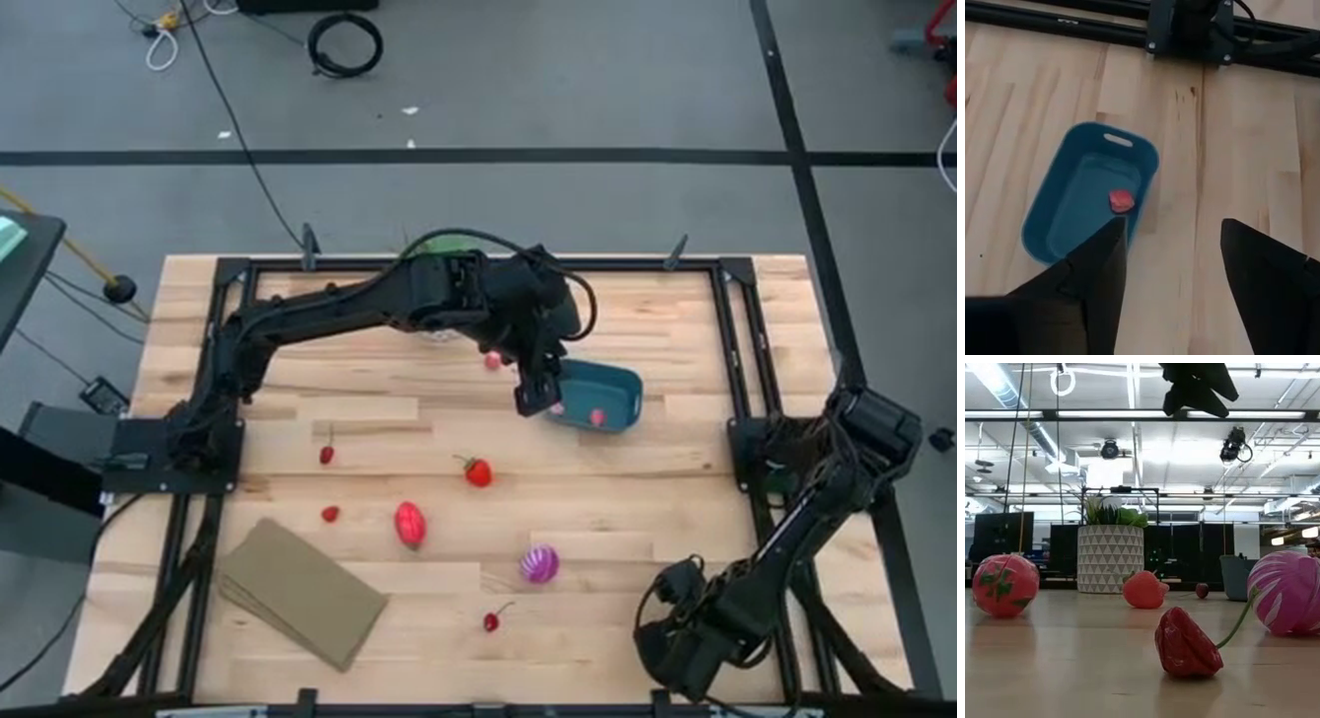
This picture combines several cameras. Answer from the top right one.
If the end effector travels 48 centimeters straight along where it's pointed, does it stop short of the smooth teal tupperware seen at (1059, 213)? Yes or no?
no
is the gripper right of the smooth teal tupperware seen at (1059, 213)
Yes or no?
yes
